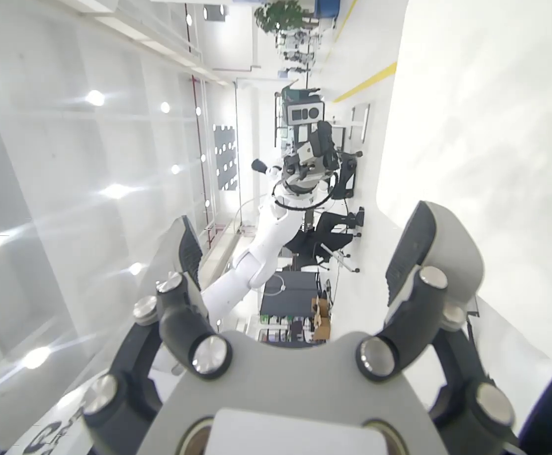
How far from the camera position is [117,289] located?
5.113 m

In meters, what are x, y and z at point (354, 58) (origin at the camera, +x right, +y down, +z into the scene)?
(1.267, -2.753, 3.119)

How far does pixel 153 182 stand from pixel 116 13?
3.359 metres

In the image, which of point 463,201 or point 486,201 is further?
point 463,201

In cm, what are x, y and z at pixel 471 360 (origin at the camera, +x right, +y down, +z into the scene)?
(5.8, 3.9, 6.5)

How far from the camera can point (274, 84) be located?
670.8 cm

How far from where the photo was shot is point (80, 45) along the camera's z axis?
13.057 ft

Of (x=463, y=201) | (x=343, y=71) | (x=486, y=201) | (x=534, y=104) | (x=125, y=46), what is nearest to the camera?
(x=534, y=104)

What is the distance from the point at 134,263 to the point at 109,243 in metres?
0.749

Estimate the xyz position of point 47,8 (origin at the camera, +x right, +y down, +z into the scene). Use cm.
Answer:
(-372.0, -360.3, 349.3)

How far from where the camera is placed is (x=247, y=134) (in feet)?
24.214

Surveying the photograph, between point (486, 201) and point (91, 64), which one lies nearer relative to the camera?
point (486, 201)

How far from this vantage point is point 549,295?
0.222 metres

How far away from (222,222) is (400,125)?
26.865 ft

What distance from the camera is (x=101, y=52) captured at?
169.54 inches

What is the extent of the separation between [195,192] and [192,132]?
192.9cm

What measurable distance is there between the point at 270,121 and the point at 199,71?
2527 mm

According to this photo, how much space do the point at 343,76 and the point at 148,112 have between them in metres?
4.686

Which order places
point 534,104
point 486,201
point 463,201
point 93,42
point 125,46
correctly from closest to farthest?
point 534,104 < point 486,201 < point 463,201 < point 93,42 < point 125,46

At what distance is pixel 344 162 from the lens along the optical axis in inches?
122.05

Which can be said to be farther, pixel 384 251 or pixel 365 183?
pixel 365 183

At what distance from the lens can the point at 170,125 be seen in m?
6.100

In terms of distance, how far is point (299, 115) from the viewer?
335 millimetres
